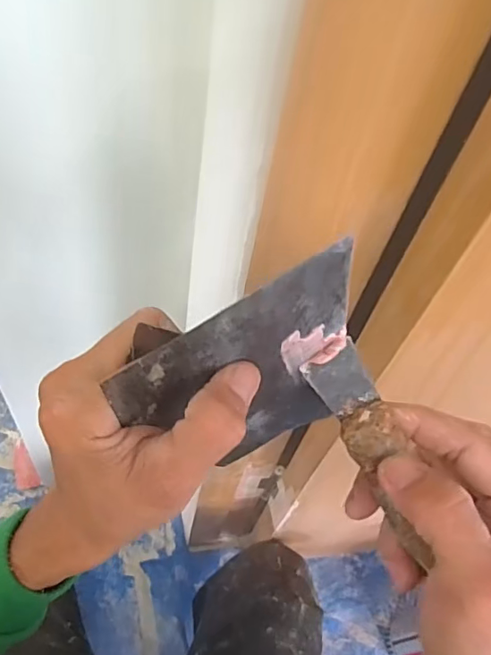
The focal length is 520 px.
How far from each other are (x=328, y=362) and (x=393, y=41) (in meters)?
0.156

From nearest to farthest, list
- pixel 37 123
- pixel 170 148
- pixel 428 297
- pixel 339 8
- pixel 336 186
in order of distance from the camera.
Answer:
pixel 339 8, pixel 336 186, pixel 428 297, pixel 37 123, pixel 170 148

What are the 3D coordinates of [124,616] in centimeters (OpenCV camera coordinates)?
(-19.9, 48.4, 78.2)

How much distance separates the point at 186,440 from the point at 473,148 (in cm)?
24.1

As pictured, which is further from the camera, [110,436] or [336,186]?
[336,186]

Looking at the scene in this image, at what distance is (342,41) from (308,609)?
602 mm

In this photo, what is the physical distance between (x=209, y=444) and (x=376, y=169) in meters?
0.219

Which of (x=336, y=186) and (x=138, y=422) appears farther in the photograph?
(x=336, y=186)

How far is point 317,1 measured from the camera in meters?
0.261

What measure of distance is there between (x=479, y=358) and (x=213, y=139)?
27.2 cm

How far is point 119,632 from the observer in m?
0.763

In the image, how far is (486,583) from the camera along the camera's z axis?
19.3cm

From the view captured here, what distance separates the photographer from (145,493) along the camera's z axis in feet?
0.652

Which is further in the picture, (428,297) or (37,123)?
(37,123)

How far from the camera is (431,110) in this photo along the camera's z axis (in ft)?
1.090

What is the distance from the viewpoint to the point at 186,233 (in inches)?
21.30

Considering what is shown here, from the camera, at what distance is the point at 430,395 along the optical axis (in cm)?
47.3

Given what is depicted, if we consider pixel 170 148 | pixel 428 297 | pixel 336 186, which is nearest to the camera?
pixel 336 186

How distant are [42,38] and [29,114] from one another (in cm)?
5.3

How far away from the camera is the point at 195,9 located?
1.302 feet

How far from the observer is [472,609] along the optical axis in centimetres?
19.3

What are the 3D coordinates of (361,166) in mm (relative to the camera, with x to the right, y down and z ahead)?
(60, -85, 340)

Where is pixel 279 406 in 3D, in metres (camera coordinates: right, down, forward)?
(0.014, 0.039, 0.248)
